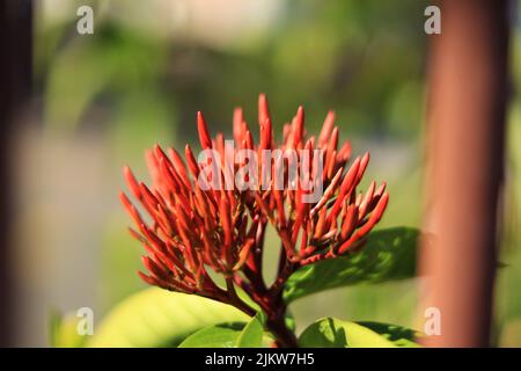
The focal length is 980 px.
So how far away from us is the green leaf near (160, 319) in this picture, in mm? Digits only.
289
